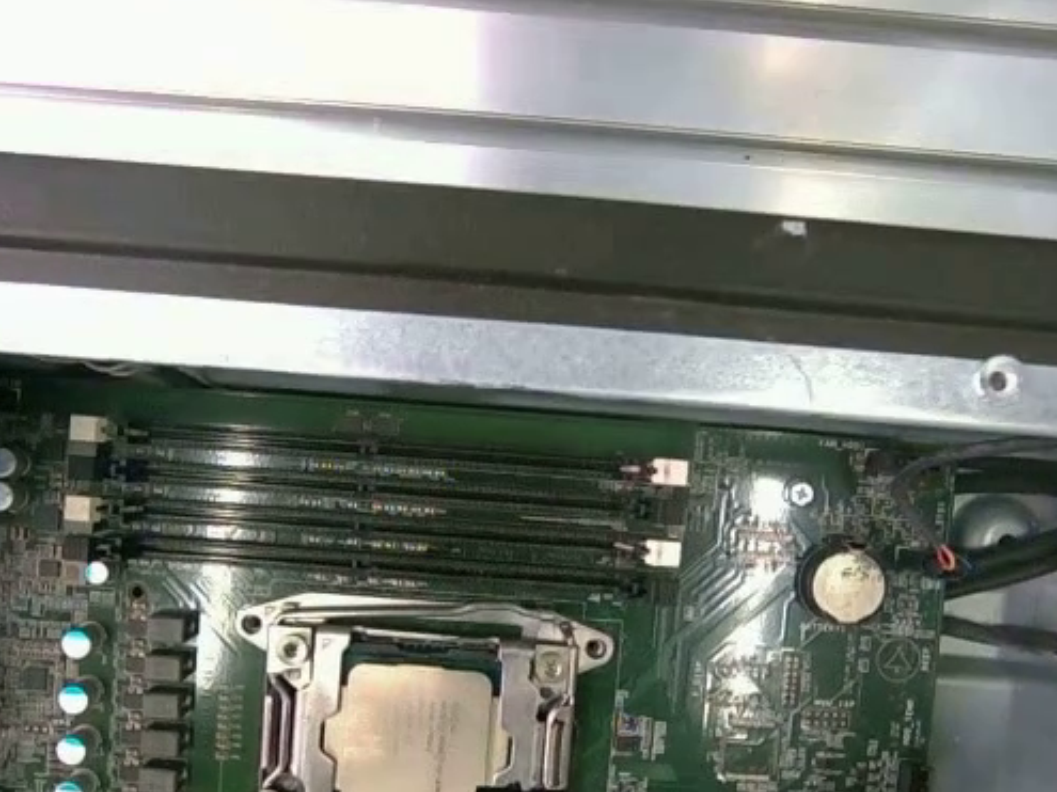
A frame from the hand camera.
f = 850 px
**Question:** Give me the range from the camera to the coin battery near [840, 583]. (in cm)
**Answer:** Estimated at 23.2 centimetres.

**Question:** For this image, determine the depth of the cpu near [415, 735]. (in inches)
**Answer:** 9.0 inches, roughly.

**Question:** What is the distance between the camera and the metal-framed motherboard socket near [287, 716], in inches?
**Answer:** Roughly 9.1 inches from the viewpoint.

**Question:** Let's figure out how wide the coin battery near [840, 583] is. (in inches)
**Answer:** About 1.0 inches.

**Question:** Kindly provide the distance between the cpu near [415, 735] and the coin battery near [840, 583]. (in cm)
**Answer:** Looks like 12.4 centimetres.

